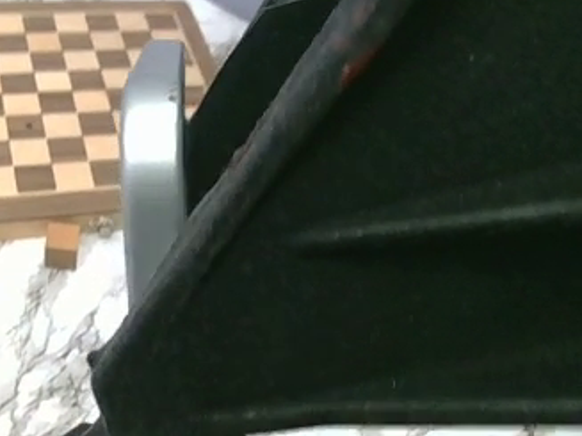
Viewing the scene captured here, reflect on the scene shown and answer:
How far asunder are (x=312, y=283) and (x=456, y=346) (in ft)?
0.056

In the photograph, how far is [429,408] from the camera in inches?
3.08

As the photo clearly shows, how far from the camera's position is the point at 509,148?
6.9 cm

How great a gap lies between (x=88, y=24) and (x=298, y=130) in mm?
687

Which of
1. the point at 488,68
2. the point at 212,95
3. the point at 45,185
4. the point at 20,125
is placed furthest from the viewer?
the point at 20,125

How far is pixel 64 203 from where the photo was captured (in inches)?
21.20

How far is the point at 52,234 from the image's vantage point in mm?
514

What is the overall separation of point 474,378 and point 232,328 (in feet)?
0.089

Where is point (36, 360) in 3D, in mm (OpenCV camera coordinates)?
(-180, 100, 468)

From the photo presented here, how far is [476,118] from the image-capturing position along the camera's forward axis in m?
0.068

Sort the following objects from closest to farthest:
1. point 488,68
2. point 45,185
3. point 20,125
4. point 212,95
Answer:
point 488,68, point 212,95, point 45,185, point 20,125

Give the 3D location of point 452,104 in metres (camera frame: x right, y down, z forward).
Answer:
(0.015, -0.010, 0.068)

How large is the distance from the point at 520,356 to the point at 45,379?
44.1cm

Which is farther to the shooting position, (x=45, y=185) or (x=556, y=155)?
(x=45, y=185)

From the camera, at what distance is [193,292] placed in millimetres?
77

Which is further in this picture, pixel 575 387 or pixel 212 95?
pixel 212 95

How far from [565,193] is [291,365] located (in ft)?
0.110

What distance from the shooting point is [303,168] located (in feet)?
0.234

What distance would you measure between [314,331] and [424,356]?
12 mm

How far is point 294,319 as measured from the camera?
0.077 m

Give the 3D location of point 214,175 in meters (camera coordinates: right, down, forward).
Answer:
(-0.019, -0.010, 0.169)

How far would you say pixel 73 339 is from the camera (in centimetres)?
48.7
